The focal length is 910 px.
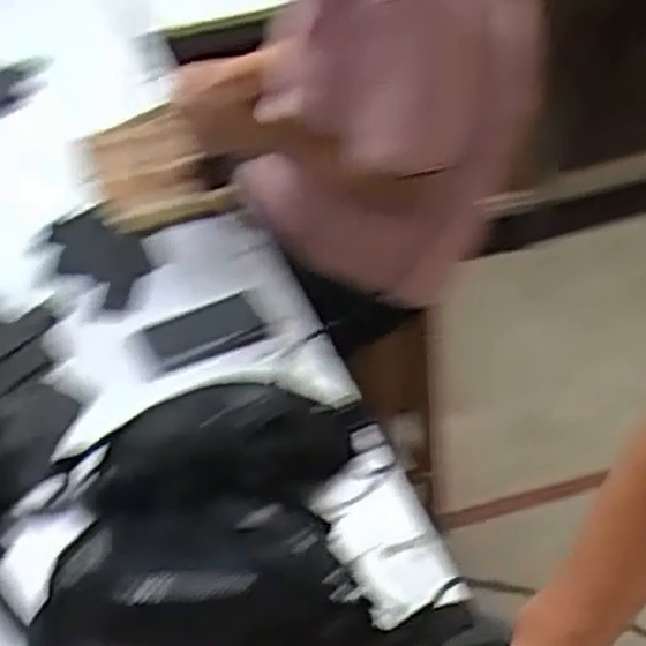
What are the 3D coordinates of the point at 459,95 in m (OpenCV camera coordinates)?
(0.157, -0.268, 1.180)

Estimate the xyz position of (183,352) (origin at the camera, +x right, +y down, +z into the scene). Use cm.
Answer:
(-16.7, 3.6, 107.6)

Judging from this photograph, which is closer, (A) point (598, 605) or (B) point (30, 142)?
(A) point (598, 605)

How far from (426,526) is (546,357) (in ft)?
4.674

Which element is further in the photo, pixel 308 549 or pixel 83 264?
pixel 83 264

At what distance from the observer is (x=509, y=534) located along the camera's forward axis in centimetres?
176.5

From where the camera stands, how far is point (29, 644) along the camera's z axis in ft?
2.401

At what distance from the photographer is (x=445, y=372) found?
2097 mm

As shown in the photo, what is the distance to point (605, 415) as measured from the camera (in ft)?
7.281

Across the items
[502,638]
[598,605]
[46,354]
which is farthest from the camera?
[46,354]

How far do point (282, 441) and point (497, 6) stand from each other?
2.074 ft

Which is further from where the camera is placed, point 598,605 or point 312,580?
point 312,580

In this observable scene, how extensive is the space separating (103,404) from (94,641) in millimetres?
330

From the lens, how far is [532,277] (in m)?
2.385

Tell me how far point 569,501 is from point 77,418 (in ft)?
3.847

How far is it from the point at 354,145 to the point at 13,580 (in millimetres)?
655

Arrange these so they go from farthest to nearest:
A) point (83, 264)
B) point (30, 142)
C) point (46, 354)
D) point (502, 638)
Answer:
point (30, 142)
point (83, 264)
point (46, 354)
point (502, 638)

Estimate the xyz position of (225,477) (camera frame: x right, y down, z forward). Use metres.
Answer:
(-0.095, 0.150, 0.869)

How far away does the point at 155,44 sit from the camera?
1.805m

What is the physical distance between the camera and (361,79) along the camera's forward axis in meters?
1.093

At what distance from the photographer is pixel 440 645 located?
0.770 metres

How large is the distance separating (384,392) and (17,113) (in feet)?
3.002

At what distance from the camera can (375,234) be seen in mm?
1241
